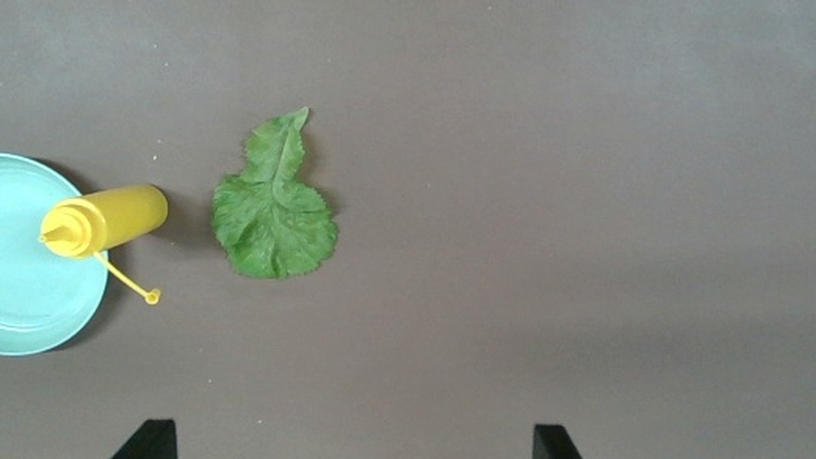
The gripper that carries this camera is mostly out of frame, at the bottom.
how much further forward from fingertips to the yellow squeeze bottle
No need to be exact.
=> Around 29 centimeters
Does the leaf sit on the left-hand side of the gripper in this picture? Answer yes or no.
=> Yes
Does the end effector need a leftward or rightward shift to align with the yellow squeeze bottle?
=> Left
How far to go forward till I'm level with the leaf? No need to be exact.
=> Around 43 centimeters
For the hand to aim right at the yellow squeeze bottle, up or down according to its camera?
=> Up
